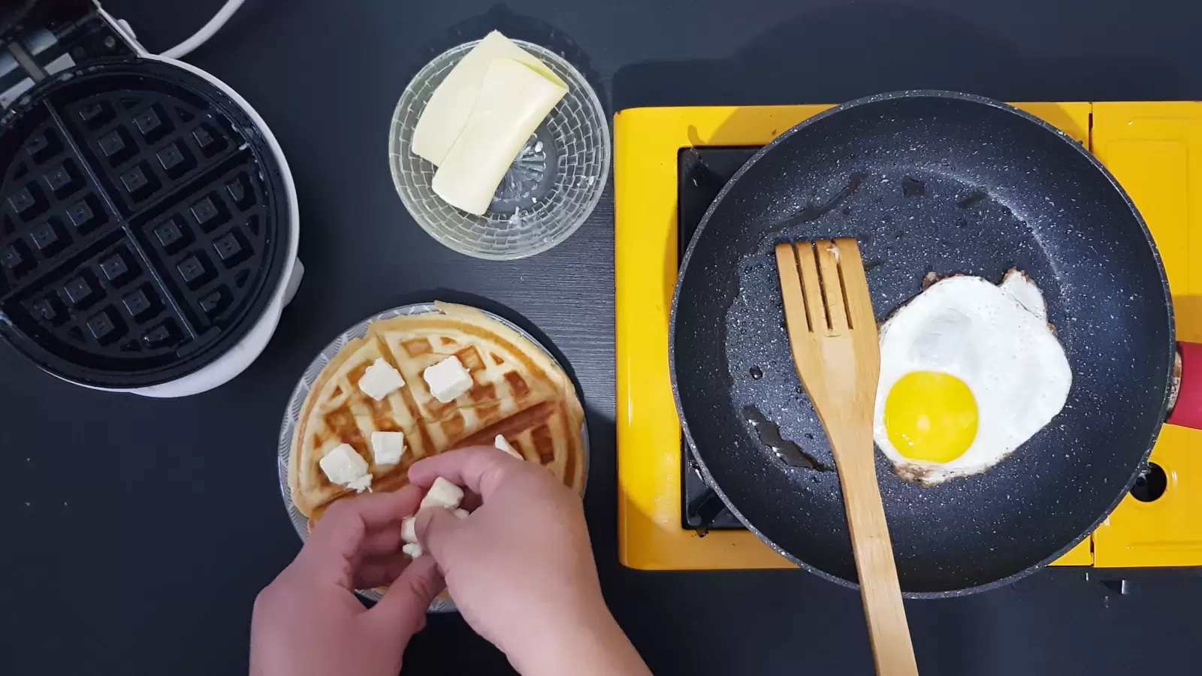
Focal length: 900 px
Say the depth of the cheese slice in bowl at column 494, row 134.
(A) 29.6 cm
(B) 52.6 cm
B
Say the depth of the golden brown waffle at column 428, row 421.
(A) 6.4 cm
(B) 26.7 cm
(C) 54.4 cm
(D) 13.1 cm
C
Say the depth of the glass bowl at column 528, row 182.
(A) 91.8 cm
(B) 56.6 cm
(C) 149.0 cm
B
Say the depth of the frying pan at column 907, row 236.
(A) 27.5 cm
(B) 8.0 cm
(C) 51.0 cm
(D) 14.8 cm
C
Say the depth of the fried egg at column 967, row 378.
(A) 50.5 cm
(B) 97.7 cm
A
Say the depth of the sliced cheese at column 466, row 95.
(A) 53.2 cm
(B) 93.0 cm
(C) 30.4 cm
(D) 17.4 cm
A
